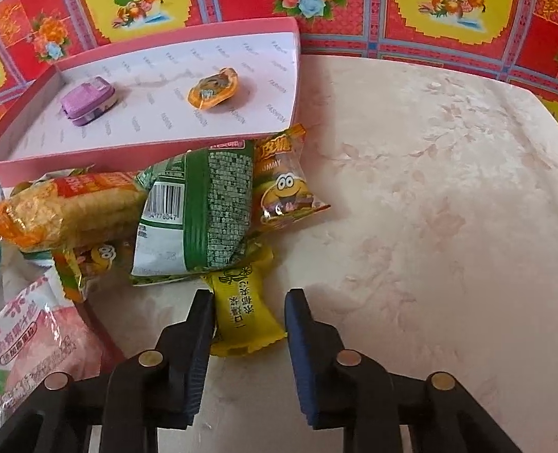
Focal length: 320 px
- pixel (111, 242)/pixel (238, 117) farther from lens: pixel (238, 117)
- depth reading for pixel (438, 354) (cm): 11
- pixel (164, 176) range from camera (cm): 11
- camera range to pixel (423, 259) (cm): 14
